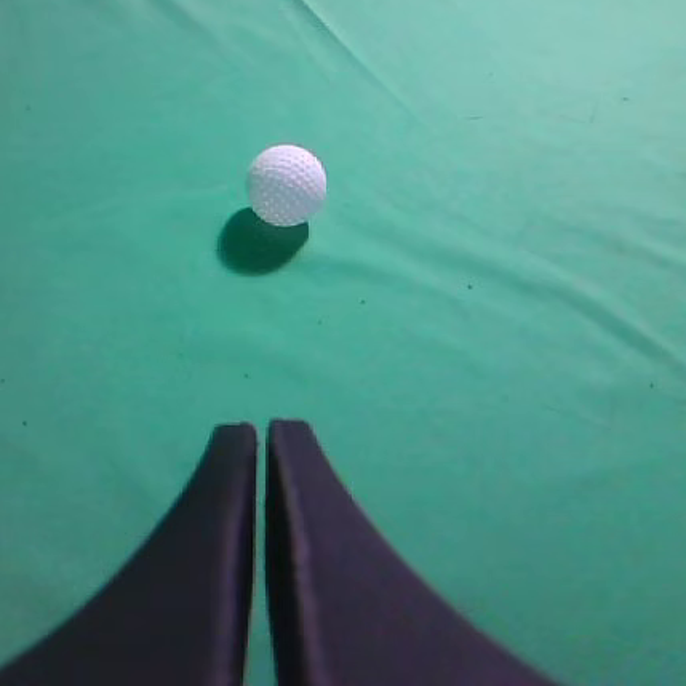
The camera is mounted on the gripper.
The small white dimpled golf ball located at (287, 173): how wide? 4 cm
